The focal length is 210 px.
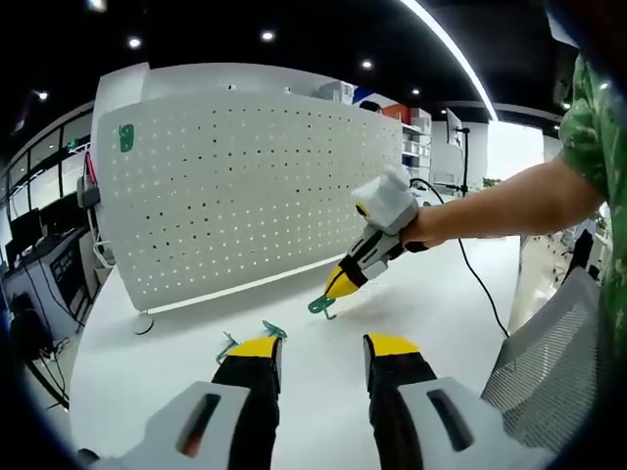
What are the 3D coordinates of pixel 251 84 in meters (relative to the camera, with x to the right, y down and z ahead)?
(-0.934, -2.144, 2.160)

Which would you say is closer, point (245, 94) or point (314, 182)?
point (245, 94)

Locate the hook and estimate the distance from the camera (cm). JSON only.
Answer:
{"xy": [321, 306], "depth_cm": 29.9}

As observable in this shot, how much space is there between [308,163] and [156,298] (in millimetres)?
394

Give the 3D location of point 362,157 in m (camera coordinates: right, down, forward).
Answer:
(0.106, -0.197, 0.460)

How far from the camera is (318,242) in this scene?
46.5cm

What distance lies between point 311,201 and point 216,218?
0.192 metres

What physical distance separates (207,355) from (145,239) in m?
0.210

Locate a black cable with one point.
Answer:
(479, 279)

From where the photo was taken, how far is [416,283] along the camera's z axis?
398 mm

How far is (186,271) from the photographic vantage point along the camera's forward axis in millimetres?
312

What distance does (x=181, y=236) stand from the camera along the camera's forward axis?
0.957ft

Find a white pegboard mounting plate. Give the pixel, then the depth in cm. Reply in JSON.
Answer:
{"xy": [245, 186], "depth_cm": 33.3}

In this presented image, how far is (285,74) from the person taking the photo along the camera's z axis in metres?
2.362

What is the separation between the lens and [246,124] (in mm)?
296

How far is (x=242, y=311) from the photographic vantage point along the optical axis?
1.063 ft

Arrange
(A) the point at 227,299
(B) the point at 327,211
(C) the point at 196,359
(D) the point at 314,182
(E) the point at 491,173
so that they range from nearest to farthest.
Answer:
(C) the point at 196,359 → (A) the point at 227,299 → (D) the point at 314,182 → (B) the point at 327,211 → (E) the point at 491,173

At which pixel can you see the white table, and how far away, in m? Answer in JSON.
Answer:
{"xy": [431, 323], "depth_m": 0.283}

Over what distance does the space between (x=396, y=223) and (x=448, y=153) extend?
5672 mm

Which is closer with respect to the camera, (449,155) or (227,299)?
(227,299)

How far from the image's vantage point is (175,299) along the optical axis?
309 millimetres
